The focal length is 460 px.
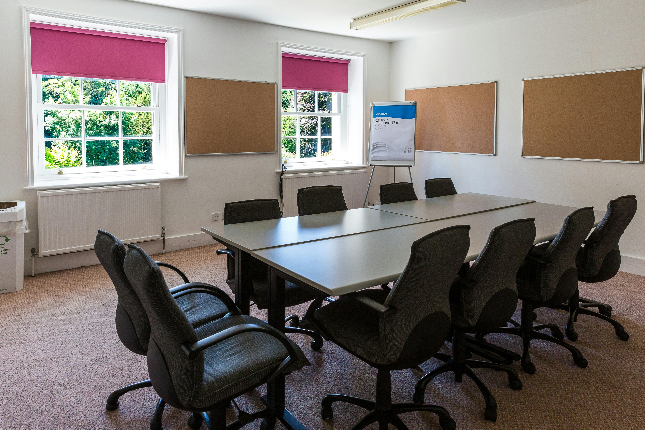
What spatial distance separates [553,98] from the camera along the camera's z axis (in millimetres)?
5355

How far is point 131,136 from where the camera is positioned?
5.55m

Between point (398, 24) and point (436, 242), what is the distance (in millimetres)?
4885

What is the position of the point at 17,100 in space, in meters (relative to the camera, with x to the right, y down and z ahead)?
(-2.94, -1.10, 4.48)

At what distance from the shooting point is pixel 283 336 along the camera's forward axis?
1.97m

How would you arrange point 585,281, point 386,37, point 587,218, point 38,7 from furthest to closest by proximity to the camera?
1. point 386,37
2. point 38,7
3. point 585,281
4. point 587,218

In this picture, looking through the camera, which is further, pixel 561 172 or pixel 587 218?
pixel 561 172

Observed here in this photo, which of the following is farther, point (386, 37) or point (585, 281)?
point (386, 37)

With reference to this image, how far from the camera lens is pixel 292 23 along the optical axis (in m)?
6.01

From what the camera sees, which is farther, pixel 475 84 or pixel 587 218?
pixel 475 84

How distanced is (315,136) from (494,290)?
16.9ft

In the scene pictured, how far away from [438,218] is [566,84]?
9.41ft

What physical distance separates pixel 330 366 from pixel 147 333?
126 cm

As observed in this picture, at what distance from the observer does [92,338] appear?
3336 millimetres

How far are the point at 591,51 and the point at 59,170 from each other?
233 inches

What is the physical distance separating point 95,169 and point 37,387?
3216 mm

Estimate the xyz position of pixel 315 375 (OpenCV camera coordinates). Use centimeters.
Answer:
(-4, 99, 287)

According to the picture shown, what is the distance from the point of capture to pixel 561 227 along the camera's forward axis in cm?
302

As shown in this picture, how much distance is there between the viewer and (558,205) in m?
4.24

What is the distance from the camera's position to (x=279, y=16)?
566 cm

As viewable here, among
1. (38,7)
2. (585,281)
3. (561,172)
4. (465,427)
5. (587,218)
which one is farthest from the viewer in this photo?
(561,172)

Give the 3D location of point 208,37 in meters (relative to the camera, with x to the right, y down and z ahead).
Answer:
(-1.37, -2.13, 5.59)

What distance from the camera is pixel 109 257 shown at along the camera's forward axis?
2029mm
